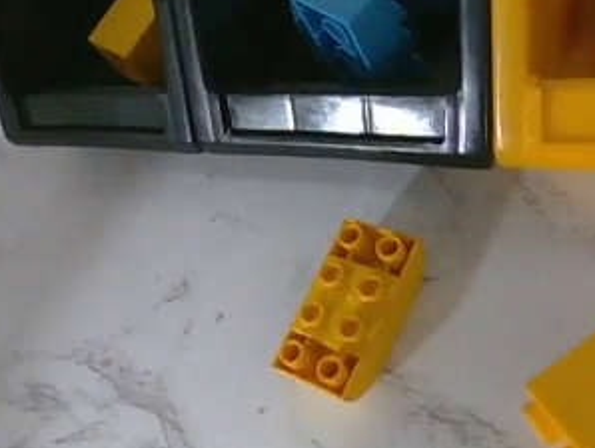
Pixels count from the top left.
object width the yellow lego at (366, 289): 0.034 m
length of the yellow lego at (366, 289): 0.061 m
spatial distance the yellow bin at (566, 109) to the yellow lego at (366, 289): 0.086 m
the yellow bin observed depth: 0.243 m
